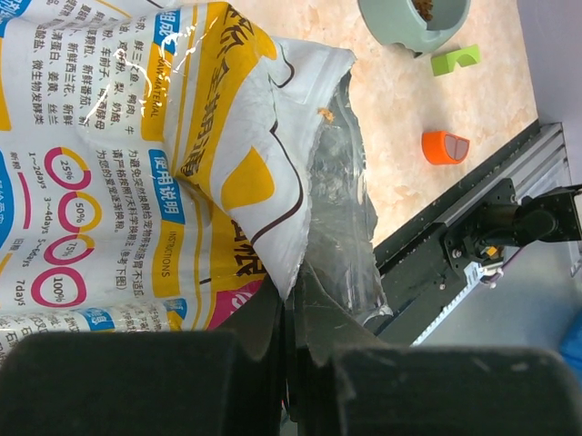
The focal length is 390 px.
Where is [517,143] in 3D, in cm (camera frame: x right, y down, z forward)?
(39.9, -13.2, 68.5)

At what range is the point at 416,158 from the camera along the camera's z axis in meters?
0.531

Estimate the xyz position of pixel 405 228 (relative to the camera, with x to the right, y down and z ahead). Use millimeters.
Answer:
(155, 14, 534)

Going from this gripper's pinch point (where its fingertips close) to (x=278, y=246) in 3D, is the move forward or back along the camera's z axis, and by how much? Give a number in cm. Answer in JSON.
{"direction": "back", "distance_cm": 3.2}

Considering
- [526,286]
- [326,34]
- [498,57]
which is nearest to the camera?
[326,34]

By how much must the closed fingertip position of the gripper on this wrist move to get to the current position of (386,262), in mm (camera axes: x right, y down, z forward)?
(125, 39, 369)

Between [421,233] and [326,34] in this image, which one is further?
[421,233]

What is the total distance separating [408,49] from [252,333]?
51.8 cm

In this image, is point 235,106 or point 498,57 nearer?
point 235,106

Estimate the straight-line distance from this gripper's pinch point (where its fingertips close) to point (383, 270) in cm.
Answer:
38.5

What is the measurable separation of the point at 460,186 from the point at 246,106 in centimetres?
54.7

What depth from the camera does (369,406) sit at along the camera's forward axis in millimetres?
31

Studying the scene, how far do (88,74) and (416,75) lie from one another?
0.456 m

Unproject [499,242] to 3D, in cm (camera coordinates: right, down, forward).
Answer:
(30.9, 3.6, 57.8)

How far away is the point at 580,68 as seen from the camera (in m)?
0.678

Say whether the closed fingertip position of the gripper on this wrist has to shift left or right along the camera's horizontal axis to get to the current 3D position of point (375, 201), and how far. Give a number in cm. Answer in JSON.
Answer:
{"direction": "right", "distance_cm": 10.5}

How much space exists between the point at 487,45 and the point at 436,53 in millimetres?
132

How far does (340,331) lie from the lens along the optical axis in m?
0.084

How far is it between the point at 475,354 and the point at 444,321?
0.602 metres

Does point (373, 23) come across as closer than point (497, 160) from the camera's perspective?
Yes

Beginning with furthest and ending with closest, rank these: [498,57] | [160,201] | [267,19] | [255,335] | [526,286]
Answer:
1. [526,286]
2. [498,57]
3. [267,19]
4. [160,201]
5. [255,335]

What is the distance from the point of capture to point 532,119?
0.696 meters

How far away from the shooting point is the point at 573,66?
0.684 meters

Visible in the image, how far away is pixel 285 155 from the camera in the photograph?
132mm

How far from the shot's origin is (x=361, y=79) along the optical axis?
46.8cm

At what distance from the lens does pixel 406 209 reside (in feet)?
1.720

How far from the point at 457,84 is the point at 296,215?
1.794 feet
